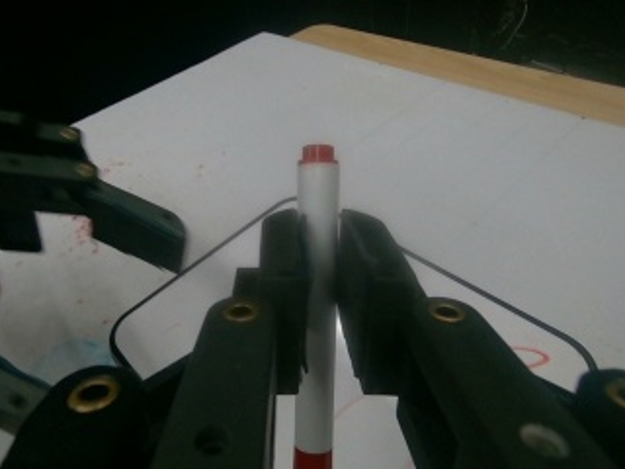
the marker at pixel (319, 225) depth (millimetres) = 95
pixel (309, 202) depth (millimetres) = 98
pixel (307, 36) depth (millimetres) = 570
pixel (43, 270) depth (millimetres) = 285
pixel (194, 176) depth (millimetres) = 344
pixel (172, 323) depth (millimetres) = 238
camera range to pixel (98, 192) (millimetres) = 148
